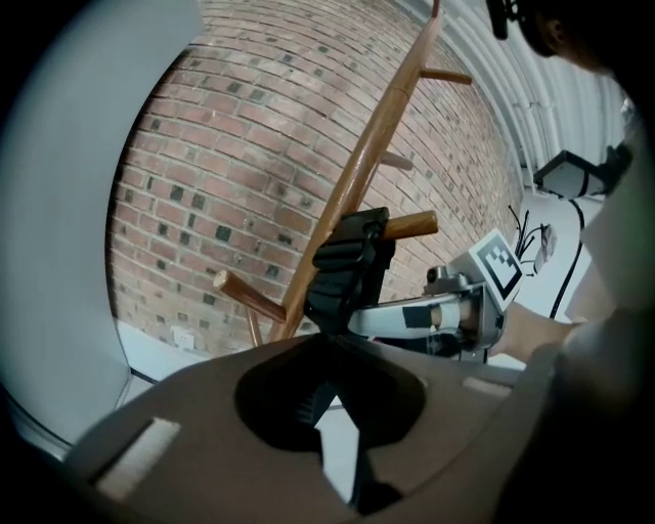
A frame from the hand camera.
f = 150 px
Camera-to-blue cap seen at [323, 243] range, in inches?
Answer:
The camera can't see the blue cap from here.
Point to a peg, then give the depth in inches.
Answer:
[416, 223], 3.9 inches
